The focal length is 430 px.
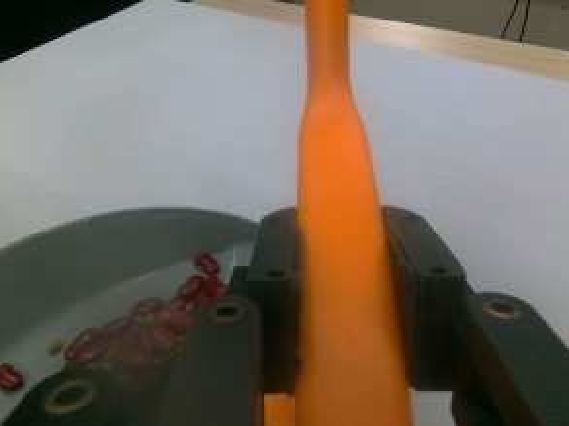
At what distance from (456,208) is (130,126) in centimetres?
23.4

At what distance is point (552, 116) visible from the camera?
270mm

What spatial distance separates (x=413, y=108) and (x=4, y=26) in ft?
2.35

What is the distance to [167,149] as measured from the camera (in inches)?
11.47

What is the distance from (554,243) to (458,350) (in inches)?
6.28

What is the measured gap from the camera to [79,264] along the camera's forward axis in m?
0.20

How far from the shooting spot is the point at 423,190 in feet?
0.77

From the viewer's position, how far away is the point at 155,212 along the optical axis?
21.1cm

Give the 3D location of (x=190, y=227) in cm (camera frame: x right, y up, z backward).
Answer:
(-4.7, -0.7, -21.4)

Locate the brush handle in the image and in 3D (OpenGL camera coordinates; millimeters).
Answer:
(339,180), at (15, 9, -116)

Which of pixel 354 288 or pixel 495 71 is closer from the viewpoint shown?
pixel 354 288

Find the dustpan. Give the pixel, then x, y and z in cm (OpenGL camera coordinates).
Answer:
[8,278], at (-11.8, -2.8, -18.6)

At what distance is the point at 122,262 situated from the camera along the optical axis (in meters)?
0.21

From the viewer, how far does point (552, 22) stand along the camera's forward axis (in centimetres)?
116.5

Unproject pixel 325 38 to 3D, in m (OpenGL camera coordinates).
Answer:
(0.016, 0.069, -0.168)

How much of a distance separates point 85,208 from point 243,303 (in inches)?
8.38

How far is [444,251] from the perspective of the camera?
0.08m

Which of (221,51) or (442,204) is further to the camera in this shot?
(221,51)

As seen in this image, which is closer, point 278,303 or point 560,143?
point 278,303
